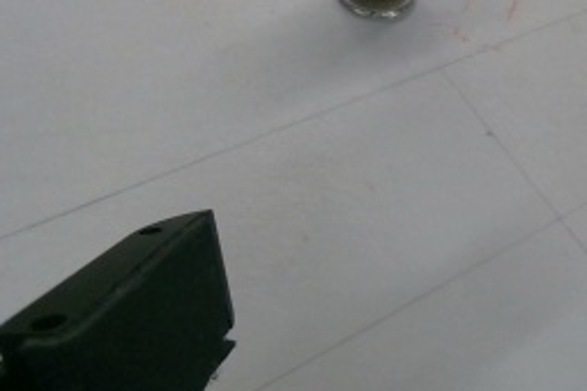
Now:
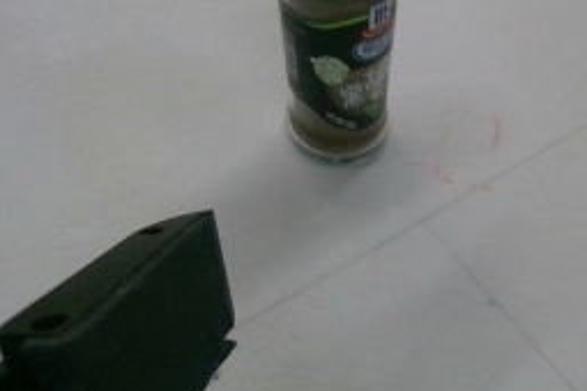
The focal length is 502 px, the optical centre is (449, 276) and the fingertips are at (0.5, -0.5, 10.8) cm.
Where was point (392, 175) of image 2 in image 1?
[417, 32]
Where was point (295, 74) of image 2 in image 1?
out of view
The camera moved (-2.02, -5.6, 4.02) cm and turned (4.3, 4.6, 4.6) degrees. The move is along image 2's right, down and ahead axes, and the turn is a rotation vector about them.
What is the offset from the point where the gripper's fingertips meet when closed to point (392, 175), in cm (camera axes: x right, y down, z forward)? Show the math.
Same point in image 1: (417, 32)
Lens distortion: small
Corrected for the turn = (417, 32) rotated by (-4.3, -4.6, -4.6) degrees = (360, 80)
Parallax in y = 80 - 175 = -95 px
Pixels from centre = 80 - 276 = -196 px
Depth = (focal length × move down - pixels from centre × move ahead) / parallax = (502 × (-5.6) - (-196) × 4.02) / (-95) = (-2811.2 - (-787.92)) / (-95) = -2023.28 / (-95) = 21.3 cm
Right of the camera = (x - centre x) × depth / focal length = (392 - 449) × 21.3 / 502 = -2.4 cm
Down from the camera = (y - centre y) × depth / focal length = (175 - 276) × 21.3 / 502 = -4.3 cm
From the fingertips = (right, down, depth) - fingertips = (-2.4, -4.3, 21.3) - (0.5, -0.5, 10.8) = (-2.9, -3.8, 10.5) cm
Between the fingers? no
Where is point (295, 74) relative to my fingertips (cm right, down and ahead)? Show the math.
Same point in image 1: out of view, so can't triangulate
Depth ≈ 17.0 cm
Right of the camera = (x - centre x) × depth / focal length = (295 - 449) × 17.0 / 502 = -5.2 cm
Down from the camera = (y - centre y) × depth / focal length = (74 - 276) × 17.0 / 502 = -6.8 cm
From the fingertips = (right, down, depth) - fingertips = (-5.2, -6.8, 17.0) - (0.5, -0.5, 10.8) = (-5.7, -6.3, 6.2) cm
Between the fingers? no
